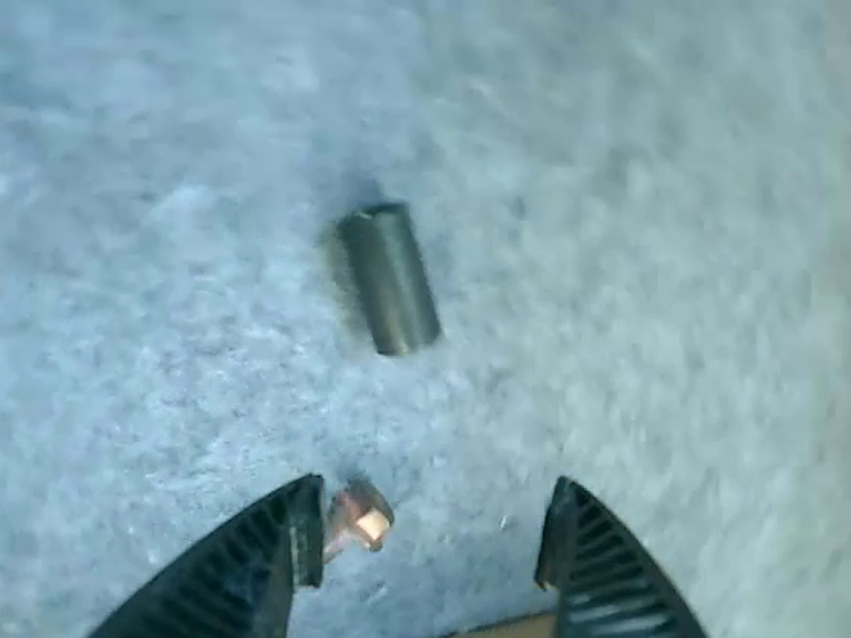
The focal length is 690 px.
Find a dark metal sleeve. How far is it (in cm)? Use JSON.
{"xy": [376, 233], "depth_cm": 15.9}
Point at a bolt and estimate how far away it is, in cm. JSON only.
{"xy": [362, 517], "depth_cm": 18.2}
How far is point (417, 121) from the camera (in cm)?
16.8
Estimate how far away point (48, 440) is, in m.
0.17
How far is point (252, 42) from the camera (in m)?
0.15
